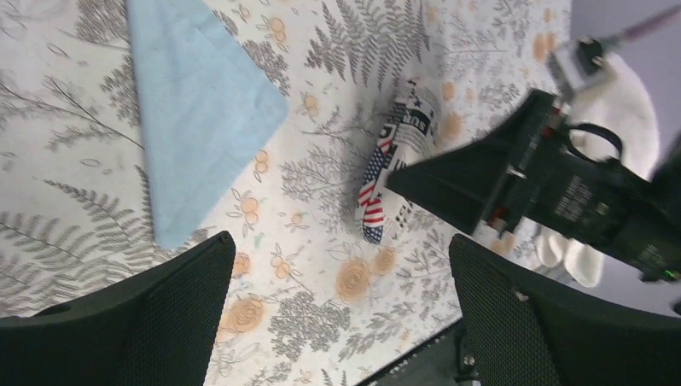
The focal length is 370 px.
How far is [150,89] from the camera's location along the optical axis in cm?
22.0

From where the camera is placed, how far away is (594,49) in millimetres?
249

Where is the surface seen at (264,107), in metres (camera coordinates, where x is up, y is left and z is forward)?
(0.062, 0.055, 0.267)

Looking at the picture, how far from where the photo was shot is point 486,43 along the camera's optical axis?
17.26 inches

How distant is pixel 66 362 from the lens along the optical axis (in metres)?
0.061

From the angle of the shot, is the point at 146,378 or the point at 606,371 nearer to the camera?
the point at 606,371

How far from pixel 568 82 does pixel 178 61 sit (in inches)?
10.58

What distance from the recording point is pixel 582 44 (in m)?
0.251

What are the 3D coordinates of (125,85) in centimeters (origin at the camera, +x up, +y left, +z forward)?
(6.2, 12.4, 21.2)

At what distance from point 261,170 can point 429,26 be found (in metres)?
0.236

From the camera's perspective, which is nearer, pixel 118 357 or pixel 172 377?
pixel 118 357

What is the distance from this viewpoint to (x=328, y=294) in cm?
32.3

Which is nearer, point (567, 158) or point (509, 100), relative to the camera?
point (567, 158)

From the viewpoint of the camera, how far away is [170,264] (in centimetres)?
10.9

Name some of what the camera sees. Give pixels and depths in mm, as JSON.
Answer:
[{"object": "light blue cloth", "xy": [199, 105], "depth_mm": 239}]

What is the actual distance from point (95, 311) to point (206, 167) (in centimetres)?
18.1

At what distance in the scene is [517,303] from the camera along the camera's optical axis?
91mm

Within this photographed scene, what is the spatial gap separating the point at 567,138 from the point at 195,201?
25.1cm
